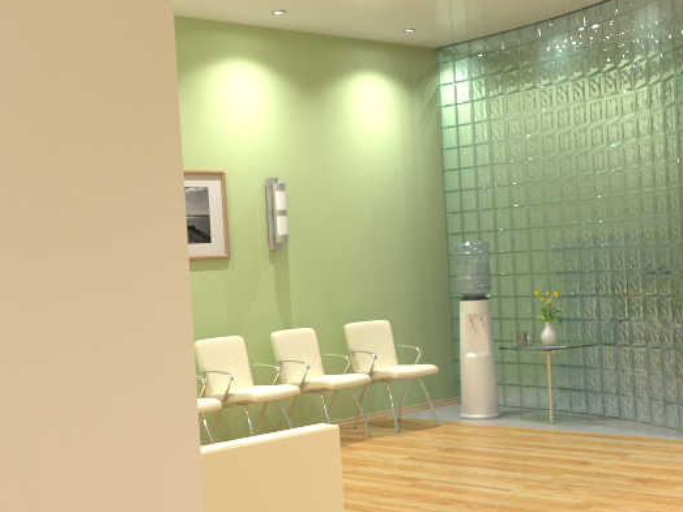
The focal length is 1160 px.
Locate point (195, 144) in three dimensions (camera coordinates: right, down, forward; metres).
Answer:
(-1.13, -0.86, 8.94)

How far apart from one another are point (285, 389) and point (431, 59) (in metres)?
3.93

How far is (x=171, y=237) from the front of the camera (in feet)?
12.1

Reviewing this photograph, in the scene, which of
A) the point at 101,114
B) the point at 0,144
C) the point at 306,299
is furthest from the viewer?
the point at 306,299

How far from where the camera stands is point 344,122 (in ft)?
33.1

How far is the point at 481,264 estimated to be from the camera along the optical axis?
9.86 meters

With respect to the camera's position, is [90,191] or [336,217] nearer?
[90,191]

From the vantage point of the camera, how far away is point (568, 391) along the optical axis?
9933 millimetres

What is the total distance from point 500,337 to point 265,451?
6.30 metres

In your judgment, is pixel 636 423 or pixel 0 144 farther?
pixel 636 423

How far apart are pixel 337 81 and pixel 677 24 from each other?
9.64 feet

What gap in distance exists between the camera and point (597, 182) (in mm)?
9537

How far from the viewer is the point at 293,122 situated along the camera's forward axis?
968 centimetres

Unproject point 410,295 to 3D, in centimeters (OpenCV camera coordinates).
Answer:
(63, 37, 1061)

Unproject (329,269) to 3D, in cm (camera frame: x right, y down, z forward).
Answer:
(-10, 12, 990)

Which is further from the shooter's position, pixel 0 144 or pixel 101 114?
pixel 101 114

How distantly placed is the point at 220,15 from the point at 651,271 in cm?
384

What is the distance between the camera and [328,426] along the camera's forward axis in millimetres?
4749

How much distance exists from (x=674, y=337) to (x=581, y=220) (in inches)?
57.8

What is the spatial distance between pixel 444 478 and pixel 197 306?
2572 millimetres

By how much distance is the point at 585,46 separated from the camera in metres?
9.59

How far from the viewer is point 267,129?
9.46m

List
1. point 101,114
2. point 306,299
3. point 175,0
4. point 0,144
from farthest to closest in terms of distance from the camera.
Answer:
point 306,299, point 175,0, point 101,114, point 0,144
